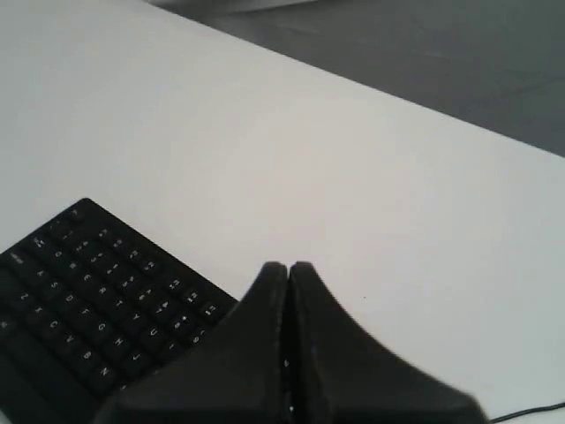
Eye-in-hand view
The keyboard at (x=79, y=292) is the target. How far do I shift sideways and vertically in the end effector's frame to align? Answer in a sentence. Shift 6.1 inches to the left and 4.5 inches down.
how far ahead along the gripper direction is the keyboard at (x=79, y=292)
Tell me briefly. About 7.4 inches along the axis.
